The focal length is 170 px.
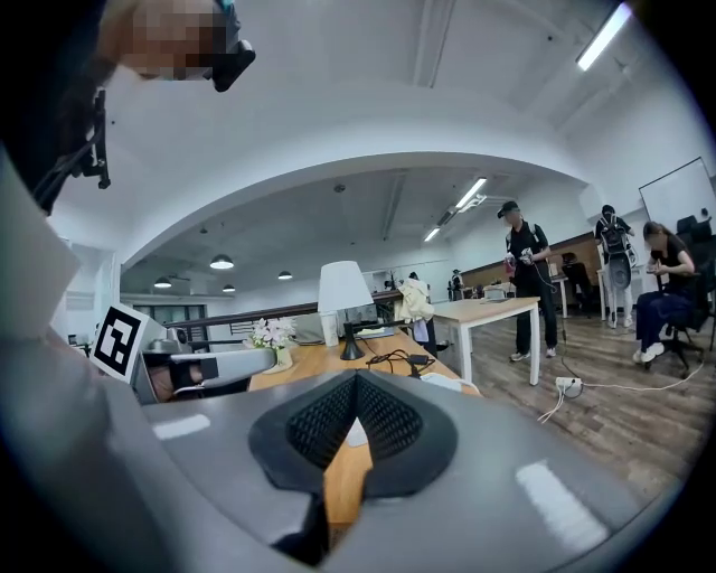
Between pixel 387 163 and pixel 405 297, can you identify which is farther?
pixel 387 163

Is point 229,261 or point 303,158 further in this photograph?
point 229,261

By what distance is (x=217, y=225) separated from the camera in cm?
310.5

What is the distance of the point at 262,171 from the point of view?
1261mm

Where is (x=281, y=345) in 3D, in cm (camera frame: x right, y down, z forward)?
(-25.1, 19.2, 51.2)

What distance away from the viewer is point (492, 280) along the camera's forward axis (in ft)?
13.712

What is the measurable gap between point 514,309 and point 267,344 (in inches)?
58.63

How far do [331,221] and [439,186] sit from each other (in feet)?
9.132

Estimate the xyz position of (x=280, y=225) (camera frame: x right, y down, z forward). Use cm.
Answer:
(-193.5, -153.2, 387.3)

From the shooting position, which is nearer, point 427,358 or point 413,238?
point 427,358

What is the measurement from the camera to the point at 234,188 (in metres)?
1.270

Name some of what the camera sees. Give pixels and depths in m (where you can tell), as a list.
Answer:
- strip [442, 382]
- lamp [344, 290]: 0.554 m

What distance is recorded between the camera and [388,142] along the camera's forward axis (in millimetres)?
1228

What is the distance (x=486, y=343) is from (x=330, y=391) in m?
3.088

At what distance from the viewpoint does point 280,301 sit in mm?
5205

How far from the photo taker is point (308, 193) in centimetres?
302.5

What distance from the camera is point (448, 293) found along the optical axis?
5.601 m

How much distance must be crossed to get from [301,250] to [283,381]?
5262 millimetres
